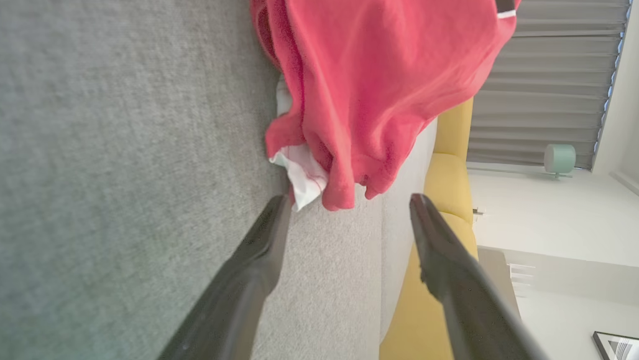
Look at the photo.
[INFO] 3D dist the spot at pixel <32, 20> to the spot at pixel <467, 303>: 0.1m
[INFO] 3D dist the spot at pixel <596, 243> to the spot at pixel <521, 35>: 2.2m
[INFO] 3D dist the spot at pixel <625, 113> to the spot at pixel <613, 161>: 0.5m
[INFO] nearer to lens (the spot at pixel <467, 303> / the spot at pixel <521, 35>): The spot at pixel <467, 303>
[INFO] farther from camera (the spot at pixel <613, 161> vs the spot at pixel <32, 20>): The spot at pixel <613, 161>
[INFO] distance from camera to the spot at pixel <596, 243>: 1.8m
